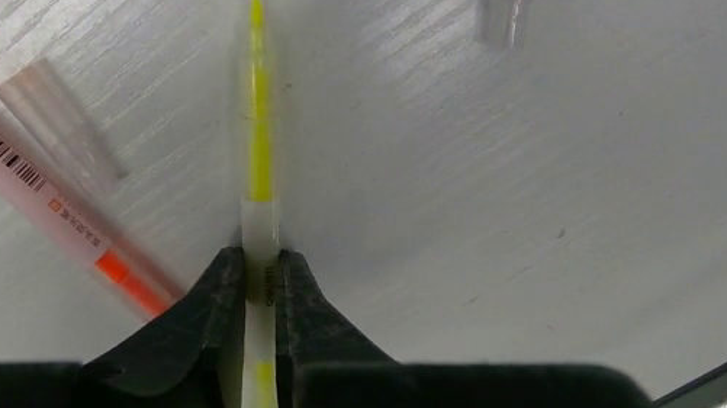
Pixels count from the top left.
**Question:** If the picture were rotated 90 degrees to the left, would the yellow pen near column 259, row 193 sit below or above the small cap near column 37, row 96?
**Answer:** above

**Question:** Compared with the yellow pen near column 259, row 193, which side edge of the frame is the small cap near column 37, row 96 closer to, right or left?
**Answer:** left

